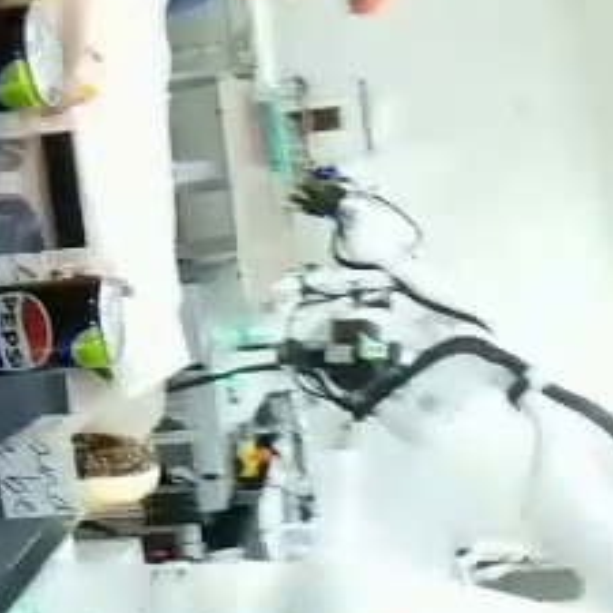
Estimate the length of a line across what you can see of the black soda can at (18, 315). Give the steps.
Physical span ≈ 5.0 cm
Edges: (16, 283), (23, 373)
Span in pixels = √((23 - 16)² + (373 - 283)²) = 90 px
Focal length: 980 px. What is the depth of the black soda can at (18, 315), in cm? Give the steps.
Distance from the camera = focal length · physical span / span in pixels = 980 · 5.0 / 90 = 54.4 cm
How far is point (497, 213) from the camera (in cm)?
360.0
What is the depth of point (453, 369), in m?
1.10
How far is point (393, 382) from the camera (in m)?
1.10
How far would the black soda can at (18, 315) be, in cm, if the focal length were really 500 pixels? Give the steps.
Distance from the camera = focal length · physical span / span in pixels = 500 · 5.0 / 90 = 27.8 cm
